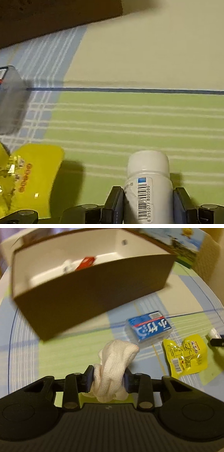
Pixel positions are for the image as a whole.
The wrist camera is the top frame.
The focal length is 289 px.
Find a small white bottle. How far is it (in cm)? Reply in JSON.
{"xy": [148, 196], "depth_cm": 13.0}
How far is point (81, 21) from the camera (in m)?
0.279
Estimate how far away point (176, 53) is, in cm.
24.6
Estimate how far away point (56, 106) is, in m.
0.231
